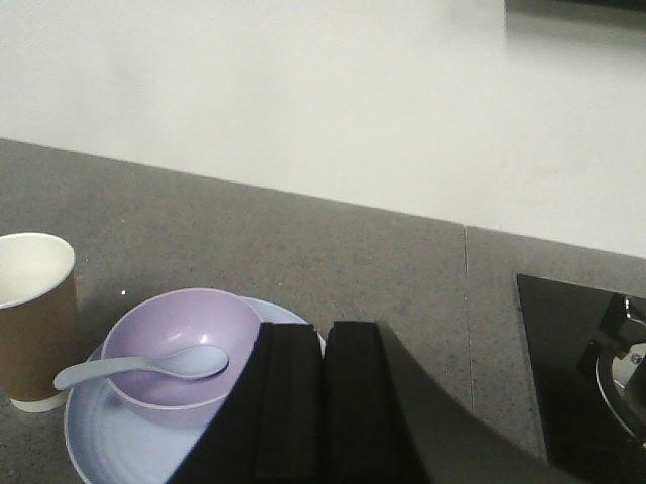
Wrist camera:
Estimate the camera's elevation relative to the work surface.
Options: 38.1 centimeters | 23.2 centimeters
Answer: 38.1 centimeters
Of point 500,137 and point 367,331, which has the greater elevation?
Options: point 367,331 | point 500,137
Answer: point 367,331
